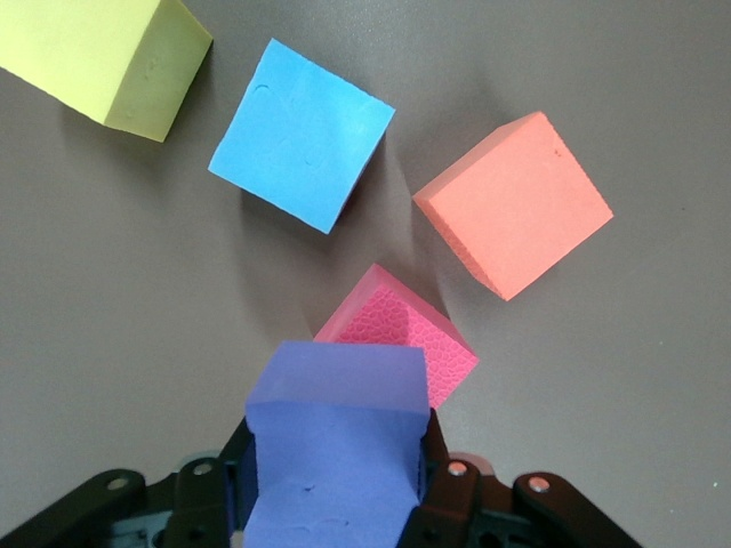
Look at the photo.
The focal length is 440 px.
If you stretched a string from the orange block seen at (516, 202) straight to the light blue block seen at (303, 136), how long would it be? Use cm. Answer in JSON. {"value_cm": 9.7}
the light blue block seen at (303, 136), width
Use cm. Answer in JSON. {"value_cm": 5.8}
